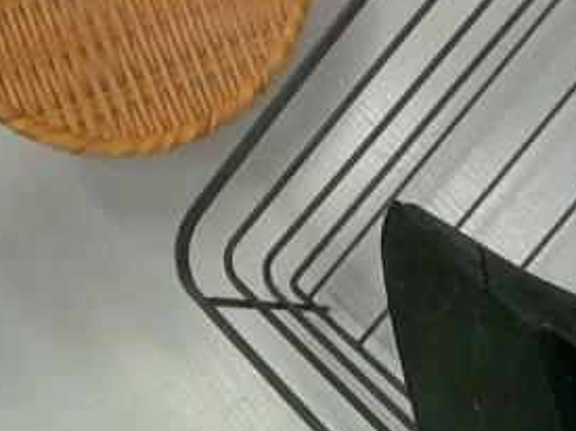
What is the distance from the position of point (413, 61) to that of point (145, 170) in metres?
0.15

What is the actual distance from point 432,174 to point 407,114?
0.03 m

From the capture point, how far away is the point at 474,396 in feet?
0.35

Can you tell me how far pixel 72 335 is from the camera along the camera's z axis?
1.436ft

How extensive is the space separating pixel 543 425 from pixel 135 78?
292 mm

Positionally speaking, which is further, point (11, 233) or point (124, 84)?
point (11, 233)

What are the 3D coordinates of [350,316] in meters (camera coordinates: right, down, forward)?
(0.028, 0.046, 0.398)

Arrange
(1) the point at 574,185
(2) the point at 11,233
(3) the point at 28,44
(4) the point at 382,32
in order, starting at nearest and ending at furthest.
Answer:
(3) the point at 28,44 < (1) the point at 574,185 < (4) the point at 382,32 < (2) the point at 11,233

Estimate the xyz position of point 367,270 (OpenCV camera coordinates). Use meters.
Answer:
(0.036, 0.025, 0.399)

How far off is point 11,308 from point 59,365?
44mm

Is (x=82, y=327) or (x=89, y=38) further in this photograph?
(x=82, y=327)

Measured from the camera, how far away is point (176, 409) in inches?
16.34

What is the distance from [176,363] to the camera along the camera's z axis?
419mm

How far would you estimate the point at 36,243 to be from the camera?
0.45 metres

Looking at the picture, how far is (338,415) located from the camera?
39.4cm

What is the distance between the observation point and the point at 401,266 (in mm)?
143

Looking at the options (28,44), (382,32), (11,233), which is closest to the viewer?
(28,44)

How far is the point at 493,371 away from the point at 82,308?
36.4cm

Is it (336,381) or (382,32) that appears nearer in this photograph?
(336,381)

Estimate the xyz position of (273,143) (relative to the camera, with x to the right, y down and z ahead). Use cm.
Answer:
(-0.8, -3.7, 42.4)

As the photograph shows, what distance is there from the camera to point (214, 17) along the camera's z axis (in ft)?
1.17

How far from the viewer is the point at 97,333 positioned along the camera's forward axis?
1.423 ft

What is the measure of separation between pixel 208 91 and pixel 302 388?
0.15 m
